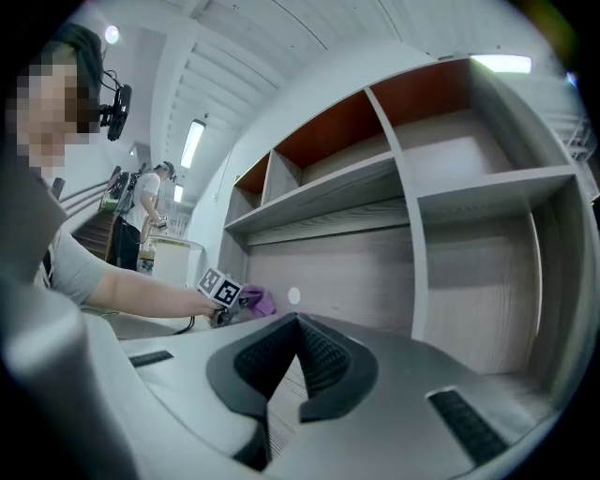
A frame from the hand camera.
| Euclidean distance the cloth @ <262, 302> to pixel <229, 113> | 2330 millimeters |
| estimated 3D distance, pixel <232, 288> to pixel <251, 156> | 1006 millimeters |
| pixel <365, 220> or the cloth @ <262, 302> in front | pixel <365, 220> |
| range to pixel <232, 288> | 319 millimeters |
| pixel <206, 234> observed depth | 1382 millimeters |
